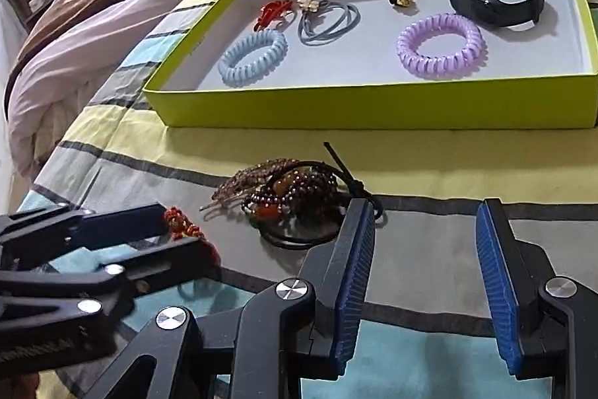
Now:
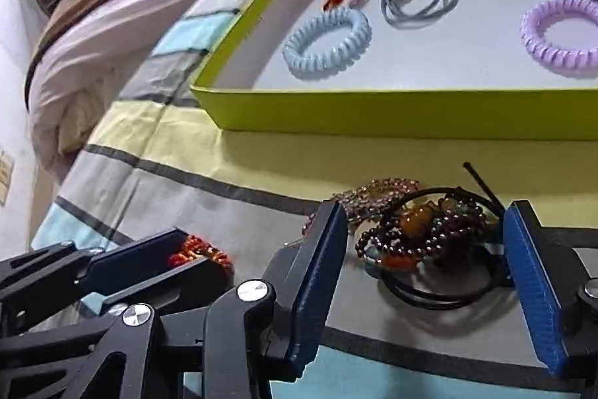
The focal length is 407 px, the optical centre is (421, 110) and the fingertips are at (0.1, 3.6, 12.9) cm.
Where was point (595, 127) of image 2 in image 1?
[435, 116]
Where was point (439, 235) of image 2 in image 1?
[293, 191]
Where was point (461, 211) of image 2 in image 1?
[311, 174]
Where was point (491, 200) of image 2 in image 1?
[343, 172]
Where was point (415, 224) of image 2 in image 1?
[282, 186]
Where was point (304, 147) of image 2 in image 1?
[225, 137]
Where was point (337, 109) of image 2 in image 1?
[252, 105]
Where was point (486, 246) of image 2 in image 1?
[340, 209]
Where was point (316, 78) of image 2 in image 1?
[240, 86]
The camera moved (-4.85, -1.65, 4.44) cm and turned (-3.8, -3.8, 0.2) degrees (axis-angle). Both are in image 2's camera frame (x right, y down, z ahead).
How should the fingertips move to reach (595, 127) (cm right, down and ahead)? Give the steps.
Match in image 1: (435, 116)
Lens distortion: too large to triangulate
Estimated depth: about 14.9 cm
Right of the camera: about 6.8 cm
Down from the camera: about 0.7 cm
From the fingertips = (right, down, depth) - fingertips = (6.8, 0.7, 14.9) - (0.1, 3.6, 12.9) = (6.7, -2.9, 2.0) cm
If I closed now, would that point be between the fingertips? no
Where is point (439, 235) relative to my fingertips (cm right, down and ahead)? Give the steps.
Match in image 1: (293, 191)
Lens distortion: small
With the camera's turn undone = (293, 191) rotated by (3.8, 3.8, -0.2) degrees = (324, 162)
Shift in x = 324 - 439 = -115 px
Pixels from centre = 324 - 421 = -97 px
Depth = (focal length * move right - pixels from centre * move ahead) / shift = (407 * (-4.85) - (-97) * 4.44) / (-115) = (-1973.95 - (-430.68)) / (-115) = -1543.27 / (-115) = 13.4 cm
Right of the camera: about 0.6 cm
Down from the camera: about 4.3 cm
From the fingertips = (right, down, depth) - fingertips = (0.6, 4.3, 13.4) - (0.1, 3.6, 12.9) = (0.5, 0.7, 0.5) cm
If I closed now, would that point be between the fingertips? yes
